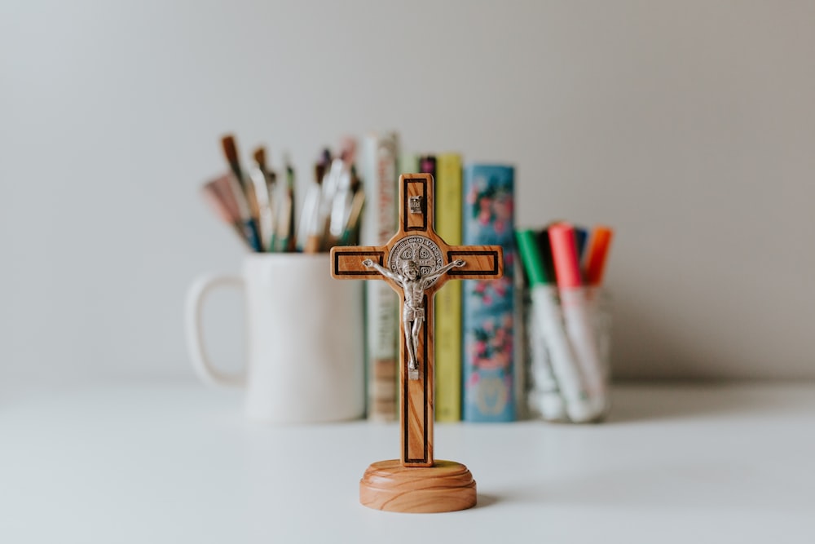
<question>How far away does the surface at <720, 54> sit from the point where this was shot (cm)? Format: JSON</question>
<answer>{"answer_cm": 100.8}</answer>
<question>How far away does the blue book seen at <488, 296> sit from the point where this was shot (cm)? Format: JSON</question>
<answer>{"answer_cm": 86.6}</answer>
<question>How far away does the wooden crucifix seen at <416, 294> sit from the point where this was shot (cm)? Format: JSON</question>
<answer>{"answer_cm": 68.9}</answer>
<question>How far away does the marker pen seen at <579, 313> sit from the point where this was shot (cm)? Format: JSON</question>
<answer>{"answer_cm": 85.9}</answer>
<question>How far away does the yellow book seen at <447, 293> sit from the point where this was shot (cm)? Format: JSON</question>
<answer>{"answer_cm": 87.0}</answer>
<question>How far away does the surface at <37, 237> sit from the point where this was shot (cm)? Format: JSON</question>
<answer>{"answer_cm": 101.2}</answer>
